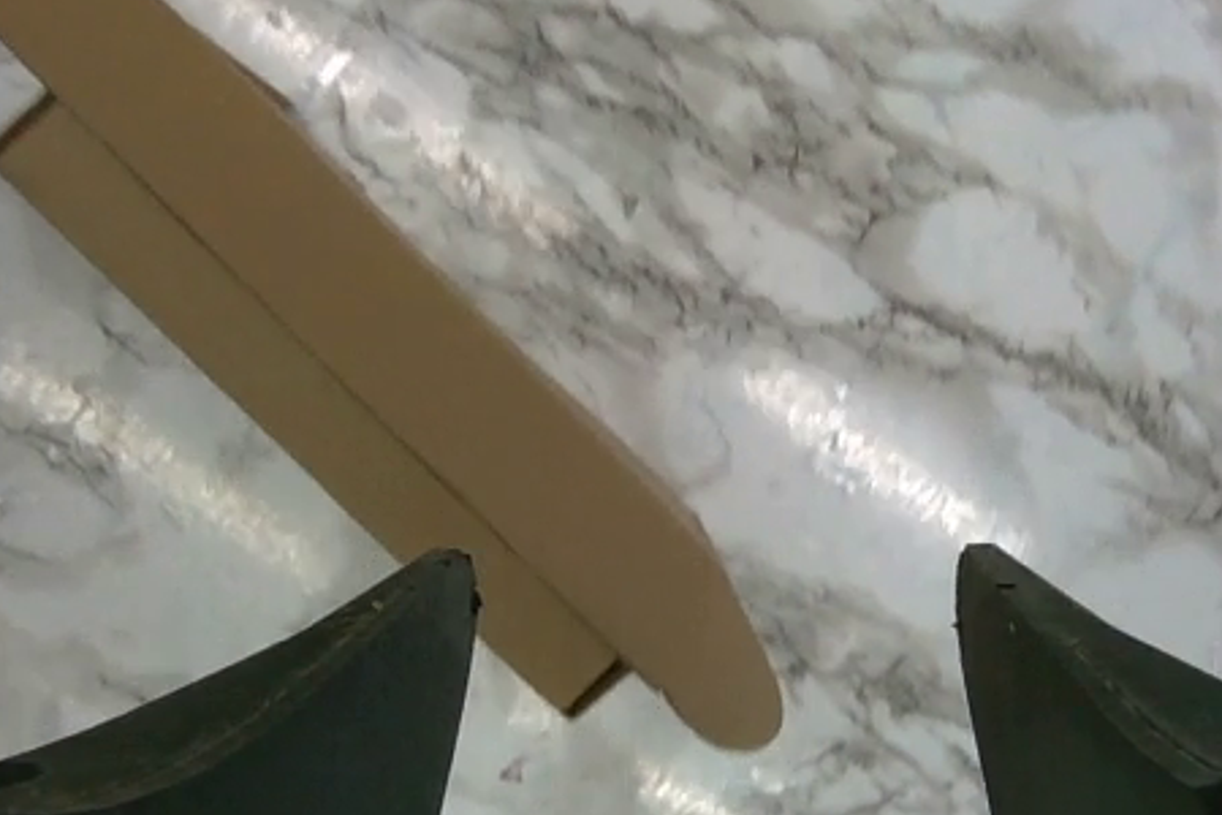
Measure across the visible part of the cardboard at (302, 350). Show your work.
Actual size ≈ 5.2 cm
Edge pixels: (246, 408), (408, 243)
Size in pixels = sqrt((408 - 246)^2 + (408 - 243)^2) = 231 px
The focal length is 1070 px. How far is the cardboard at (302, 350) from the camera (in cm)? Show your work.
Distance from the camera = focal length * actual size / size in pixels = 1070 * 5.2 / 231 = 24.1 cm
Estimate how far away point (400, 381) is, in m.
0.234
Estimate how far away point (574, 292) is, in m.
0.335
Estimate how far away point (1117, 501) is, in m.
0.361
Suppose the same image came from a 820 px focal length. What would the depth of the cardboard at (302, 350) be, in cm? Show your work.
Distance from the camera = focal length * actual size / size in pixels = 820 * 5.2 / 231 = 18.5 cm
